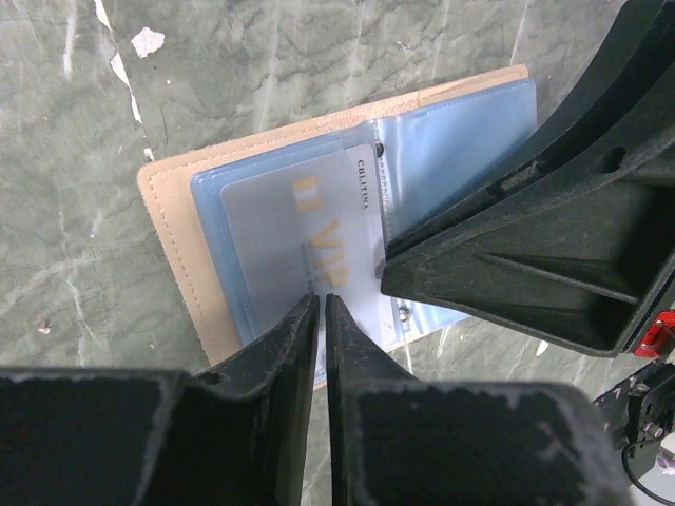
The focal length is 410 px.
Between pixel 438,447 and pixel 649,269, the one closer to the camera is pixel 438,447.
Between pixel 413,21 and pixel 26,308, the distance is 6 inches.
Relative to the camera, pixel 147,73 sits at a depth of 5 inches.
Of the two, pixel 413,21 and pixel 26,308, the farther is pixel 413,21.
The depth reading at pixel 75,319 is 5 inches.
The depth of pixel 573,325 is 5 inches.
